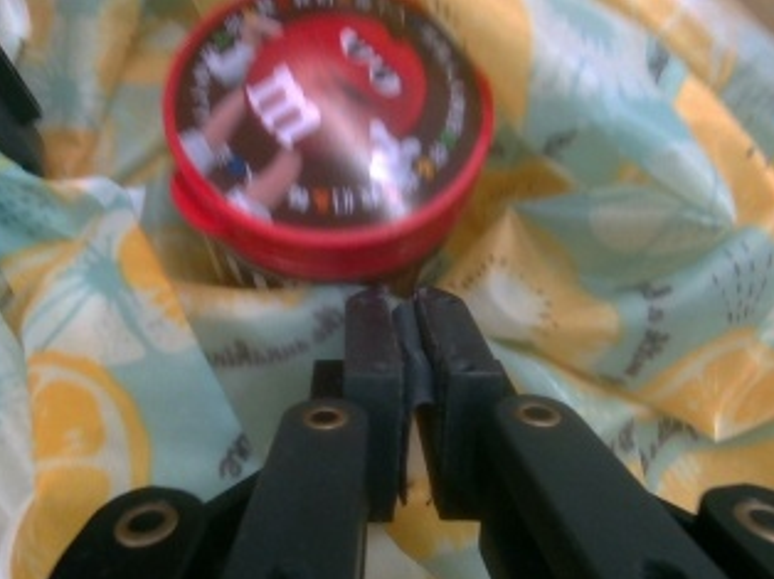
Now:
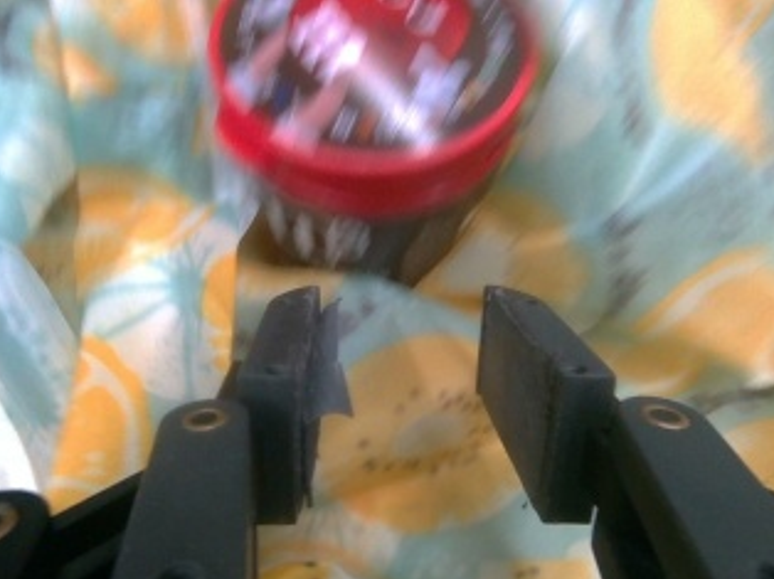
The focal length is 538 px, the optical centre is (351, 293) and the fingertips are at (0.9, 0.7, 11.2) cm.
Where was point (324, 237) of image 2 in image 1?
[280, 283]
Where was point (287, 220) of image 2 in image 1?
[241, 269]
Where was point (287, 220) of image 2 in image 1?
[241, 269]
